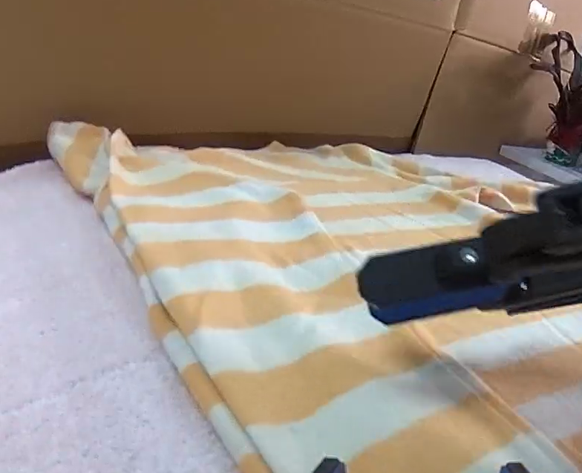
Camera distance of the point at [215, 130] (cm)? That's 52.1 cm.
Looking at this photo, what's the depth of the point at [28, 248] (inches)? Roughly 11.7 in from the viewpoint.
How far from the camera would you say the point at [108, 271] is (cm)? Roughly 28.3 cm.
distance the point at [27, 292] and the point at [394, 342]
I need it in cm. Somewhere around 18.1 cm.
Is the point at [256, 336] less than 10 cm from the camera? no
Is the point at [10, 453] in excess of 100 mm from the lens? yes
